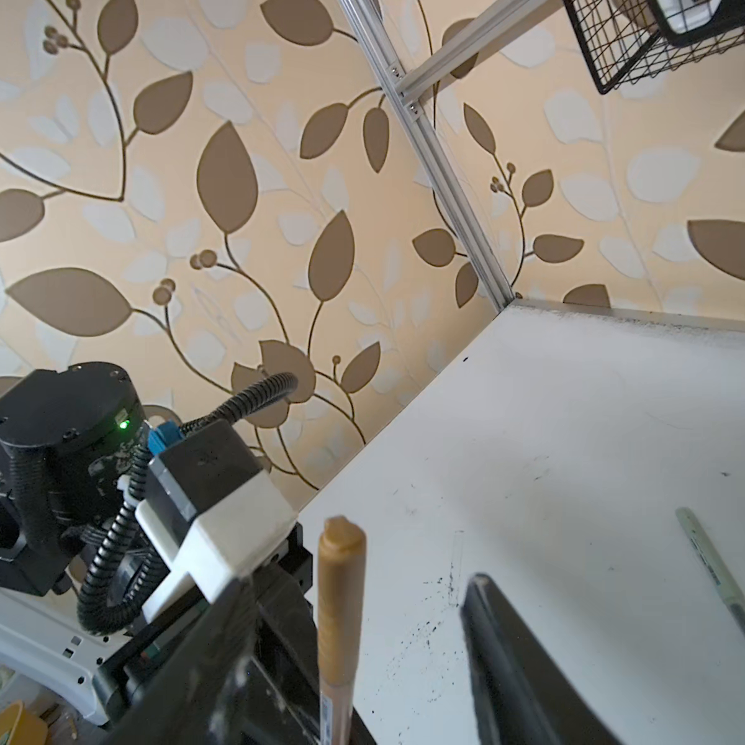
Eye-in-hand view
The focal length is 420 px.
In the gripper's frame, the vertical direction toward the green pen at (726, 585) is down.
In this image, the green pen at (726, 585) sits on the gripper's right.
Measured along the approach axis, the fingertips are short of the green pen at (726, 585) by 0.160 m.
